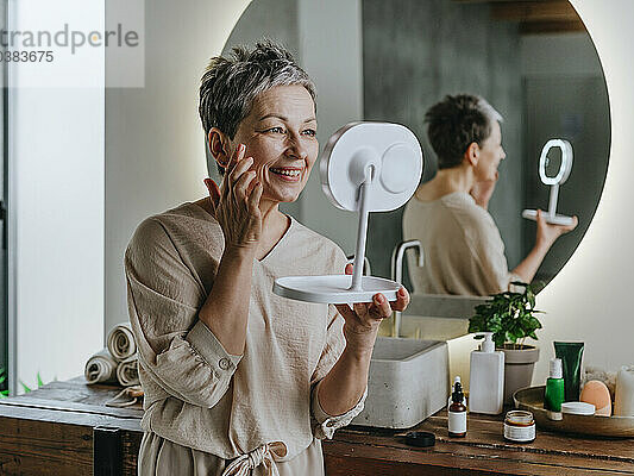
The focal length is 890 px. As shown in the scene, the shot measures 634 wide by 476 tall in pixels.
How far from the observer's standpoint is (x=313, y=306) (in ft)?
5.31

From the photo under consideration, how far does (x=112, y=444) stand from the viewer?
79.5 inches

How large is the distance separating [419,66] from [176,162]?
808 millimetres

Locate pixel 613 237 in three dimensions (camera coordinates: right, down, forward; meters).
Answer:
(0.72, 0.00, 2.17)

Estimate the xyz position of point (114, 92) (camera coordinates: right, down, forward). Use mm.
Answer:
(-629, -453, 2777)

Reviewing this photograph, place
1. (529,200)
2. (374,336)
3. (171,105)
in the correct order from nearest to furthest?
(374,336) → (529,200) → (171,105)

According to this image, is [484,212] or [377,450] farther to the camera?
[484,212]

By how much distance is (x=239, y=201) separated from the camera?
1358mm

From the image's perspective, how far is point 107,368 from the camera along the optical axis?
7.96 ft

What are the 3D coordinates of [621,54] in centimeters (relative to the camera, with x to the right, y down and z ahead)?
(73, -44, 213)

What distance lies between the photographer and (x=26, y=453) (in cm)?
214

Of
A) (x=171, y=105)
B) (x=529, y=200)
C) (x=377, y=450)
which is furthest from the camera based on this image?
(x=171, y=105)

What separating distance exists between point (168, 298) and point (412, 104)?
1.12 meters

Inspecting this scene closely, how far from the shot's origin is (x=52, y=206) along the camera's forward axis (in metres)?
3.19

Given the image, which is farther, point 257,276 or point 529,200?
point 529,200

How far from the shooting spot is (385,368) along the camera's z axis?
77.8 inches

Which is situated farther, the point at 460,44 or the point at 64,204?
the point at 64,204

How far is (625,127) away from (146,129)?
1.40 metres

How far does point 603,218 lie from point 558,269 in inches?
6.6

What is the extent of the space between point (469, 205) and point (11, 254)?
181cm

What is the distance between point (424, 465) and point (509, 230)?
29.0 inches

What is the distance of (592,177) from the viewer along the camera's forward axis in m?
2.17

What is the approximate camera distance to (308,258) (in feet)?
5.36
